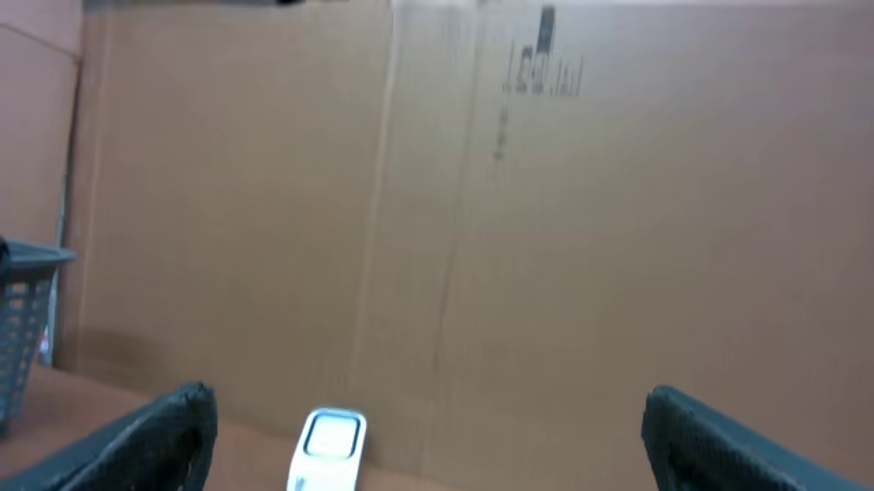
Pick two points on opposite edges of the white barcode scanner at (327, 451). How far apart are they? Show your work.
Real size ~ 9.3 cm
Endpoints: (296, 446), (361, 457)
Apparent size = sqrt((361 - 296)**2 + (457 - 446)**2) = 66 px
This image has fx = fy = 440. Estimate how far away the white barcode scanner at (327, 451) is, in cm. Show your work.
Depth = focal length * real size / apparent size = 440 * 9.3 / 66 = 62.0 cm
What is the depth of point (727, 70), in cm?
58.0
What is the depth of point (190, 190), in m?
0.845
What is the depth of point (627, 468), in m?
0.621
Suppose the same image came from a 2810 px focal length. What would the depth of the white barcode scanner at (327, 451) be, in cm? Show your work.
Depth = focal length * real size / apparent size = 2810 * 9.3 / 66 = 396.0 cm
